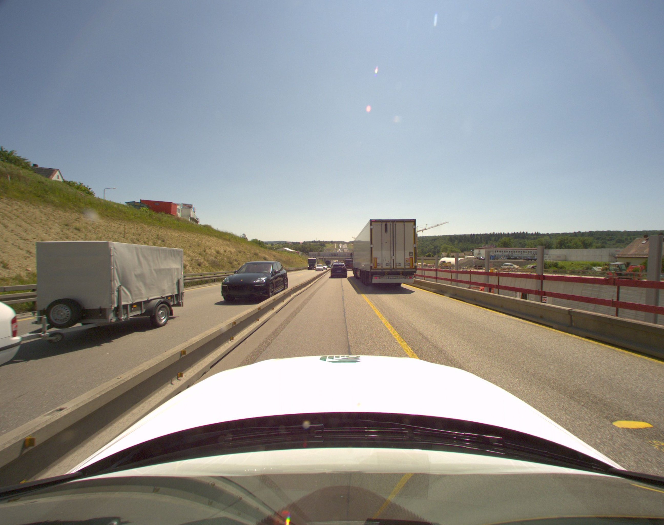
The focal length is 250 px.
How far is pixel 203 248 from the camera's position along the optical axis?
34028 mm

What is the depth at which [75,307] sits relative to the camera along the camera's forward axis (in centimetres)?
415

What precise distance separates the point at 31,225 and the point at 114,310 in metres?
17.2

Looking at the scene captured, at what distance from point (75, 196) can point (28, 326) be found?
27666 mm

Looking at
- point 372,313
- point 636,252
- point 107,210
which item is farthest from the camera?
point 636,252

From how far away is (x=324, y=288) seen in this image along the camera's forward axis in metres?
15.4

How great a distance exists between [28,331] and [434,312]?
27.0 ft

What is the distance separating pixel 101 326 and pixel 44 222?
18.6 meters

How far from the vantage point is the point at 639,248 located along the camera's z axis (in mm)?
56008

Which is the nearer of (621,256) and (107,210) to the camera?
(107,210)

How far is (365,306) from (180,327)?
5434mm

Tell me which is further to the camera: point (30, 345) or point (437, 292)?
point (437, 292)

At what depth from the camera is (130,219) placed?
2636 cm

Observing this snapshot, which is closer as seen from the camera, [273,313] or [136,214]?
[273,313]

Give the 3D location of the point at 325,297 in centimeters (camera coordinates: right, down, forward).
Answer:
(-52, 161, 1123)

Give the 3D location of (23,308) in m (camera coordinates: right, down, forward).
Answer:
(-4.38, 0.65, 3.48)

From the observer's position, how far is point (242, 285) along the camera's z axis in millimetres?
10594

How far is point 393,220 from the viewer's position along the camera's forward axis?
13622 millimetres

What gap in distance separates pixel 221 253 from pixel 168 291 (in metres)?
33.4

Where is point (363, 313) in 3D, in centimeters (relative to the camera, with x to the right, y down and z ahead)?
(81, 156, 748)

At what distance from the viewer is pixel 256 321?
5.95 m

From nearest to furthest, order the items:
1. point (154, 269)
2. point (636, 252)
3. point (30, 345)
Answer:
point (30, 345) → point (154, 269) → point (636, 252)

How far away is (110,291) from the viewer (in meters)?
5.70
